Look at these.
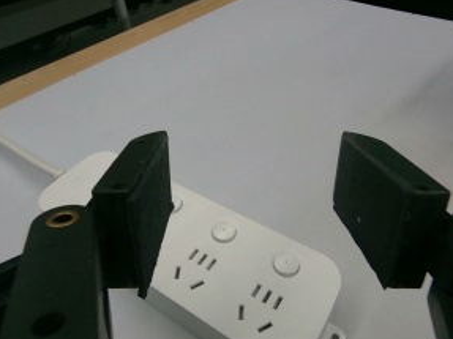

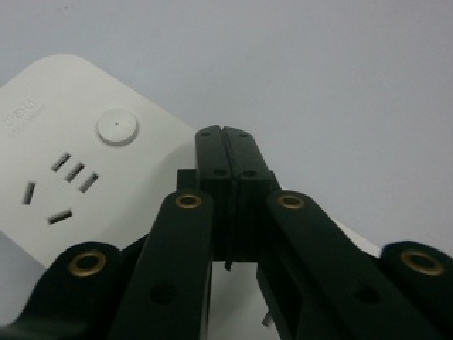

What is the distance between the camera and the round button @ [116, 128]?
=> Approximately 10.9 cm.
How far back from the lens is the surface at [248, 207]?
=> Approximately 8.2 cm.
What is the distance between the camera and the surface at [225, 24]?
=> Around 18.0 cm.
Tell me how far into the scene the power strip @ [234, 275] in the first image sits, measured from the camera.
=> About 19.1 cm from the camera.
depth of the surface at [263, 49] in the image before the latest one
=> I'd estimate 44.3 cm.
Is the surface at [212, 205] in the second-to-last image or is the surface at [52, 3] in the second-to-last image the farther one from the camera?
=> I'd go with the surface at [52, 3] in the second-to-last image.
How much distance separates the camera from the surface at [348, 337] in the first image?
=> 19.1 cm.
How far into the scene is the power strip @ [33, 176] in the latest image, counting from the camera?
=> Roughly 9.9 cm.
